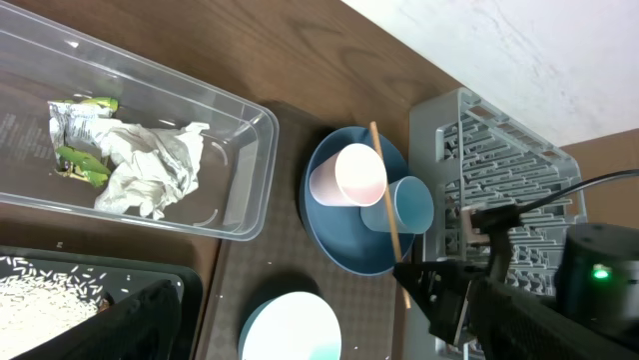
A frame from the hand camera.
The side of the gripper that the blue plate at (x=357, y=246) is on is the right.
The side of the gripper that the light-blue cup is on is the right.
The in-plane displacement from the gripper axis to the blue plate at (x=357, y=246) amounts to 0.052 m to the right and 0.219 m down.
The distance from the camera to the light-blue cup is 0.451 m.
